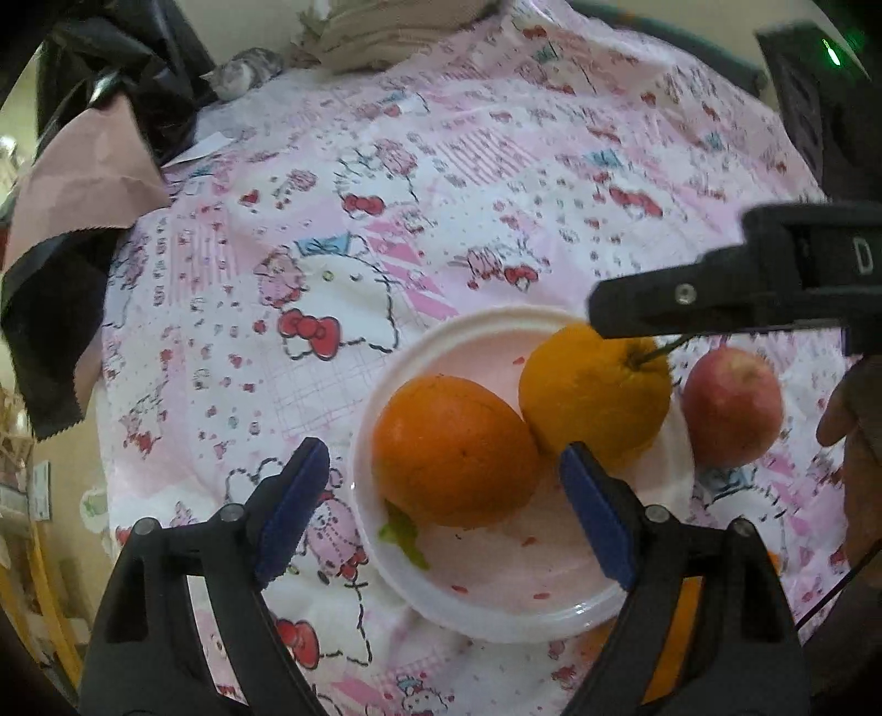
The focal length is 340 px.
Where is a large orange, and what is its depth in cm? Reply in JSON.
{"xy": [455, 456], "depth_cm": 13.0}
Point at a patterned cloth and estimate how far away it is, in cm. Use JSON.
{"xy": [537, 157], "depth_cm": 32.2}
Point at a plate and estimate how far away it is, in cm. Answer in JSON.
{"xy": [525, 578], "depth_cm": 15.4}
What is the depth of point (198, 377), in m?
0.210
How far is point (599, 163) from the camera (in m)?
0.315
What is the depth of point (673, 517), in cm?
6.5
